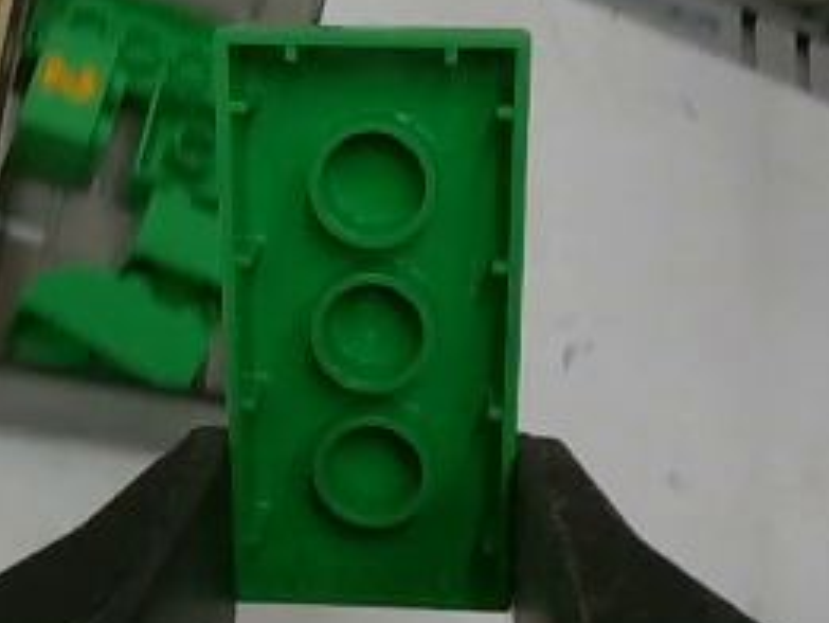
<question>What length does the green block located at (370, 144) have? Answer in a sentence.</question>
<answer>It comes to about 6.4 cm.</answer>
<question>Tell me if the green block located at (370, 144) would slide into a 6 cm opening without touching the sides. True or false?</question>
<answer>True</answer>
